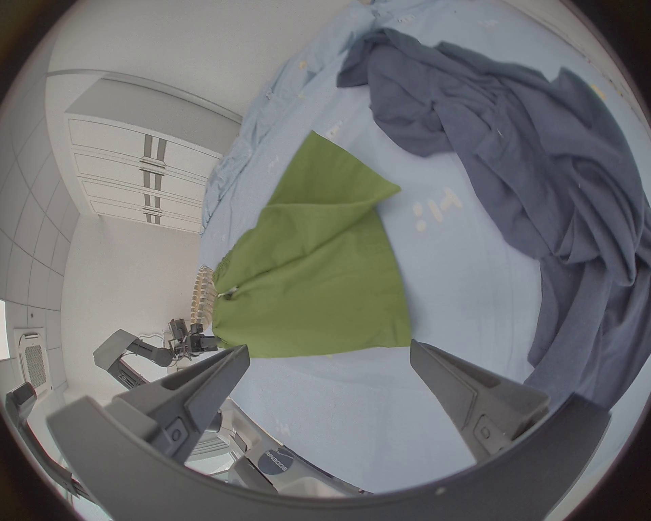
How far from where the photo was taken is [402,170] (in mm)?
182

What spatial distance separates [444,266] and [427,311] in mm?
44

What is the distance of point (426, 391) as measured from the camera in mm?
128

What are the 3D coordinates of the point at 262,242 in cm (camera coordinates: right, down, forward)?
(-10.1, -2.9, 27.4)

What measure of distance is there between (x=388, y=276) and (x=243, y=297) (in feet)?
1.02

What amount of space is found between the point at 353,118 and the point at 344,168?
126mm

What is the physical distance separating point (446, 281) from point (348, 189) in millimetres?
163

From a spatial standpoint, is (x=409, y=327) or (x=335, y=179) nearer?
(x=409, y=327)

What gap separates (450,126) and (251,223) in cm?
48.0

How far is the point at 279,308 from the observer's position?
10.92 inches

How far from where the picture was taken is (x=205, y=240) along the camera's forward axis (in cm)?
106.0

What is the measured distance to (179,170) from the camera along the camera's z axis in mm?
1139

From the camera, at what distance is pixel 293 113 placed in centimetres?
41.7

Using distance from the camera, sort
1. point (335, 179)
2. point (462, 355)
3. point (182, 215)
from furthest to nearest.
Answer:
point (182, 215)
point (335, 179)
point (462, 355)

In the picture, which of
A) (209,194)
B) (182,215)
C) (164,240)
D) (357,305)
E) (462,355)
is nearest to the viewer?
(462,355)

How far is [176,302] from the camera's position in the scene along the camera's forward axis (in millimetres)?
2545

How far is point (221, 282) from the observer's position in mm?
364

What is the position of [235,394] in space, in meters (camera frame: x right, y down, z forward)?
(-0.281, 0.421, 0.431)

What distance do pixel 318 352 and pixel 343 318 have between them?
60mm

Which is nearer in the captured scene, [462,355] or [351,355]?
[462,355]

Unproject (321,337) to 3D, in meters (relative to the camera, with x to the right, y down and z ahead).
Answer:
(-0.003, 0.095, 0.209)

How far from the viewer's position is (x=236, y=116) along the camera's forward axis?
1.22 metres

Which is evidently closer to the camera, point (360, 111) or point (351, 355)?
point (351, 355)
